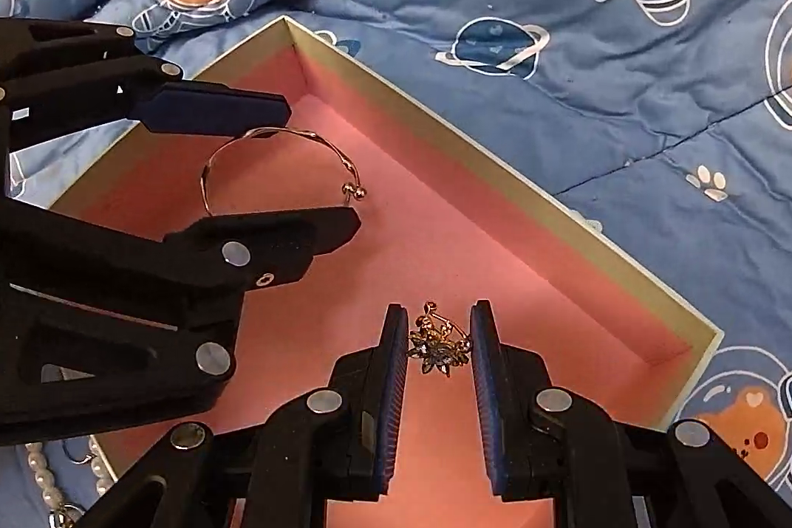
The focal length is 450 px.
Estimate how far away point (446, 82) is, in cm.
20.9
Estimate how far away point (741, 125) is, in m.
0.17
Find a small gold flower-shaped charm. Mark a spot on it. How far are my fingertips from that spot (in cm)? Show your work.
Where the fingertips would meet: at (445, 324), depth ≈ 12.9 cm
Small gold flower-shaped charm: at (437, 351), depth ≈ 15.0 cm
Ahead = object depth − fingertip depth = 15.0 − 12.9 = 2.1 cm
Right of the fingertips ≈ -0.2 cm
Down from the fingertips ≈ 1.6 cm
Distance = √(ahead² + right² + down²) = √(2.1² + (-0.2)² + 1.6²) = 2.6 cm
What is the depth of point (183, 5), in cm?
21.3
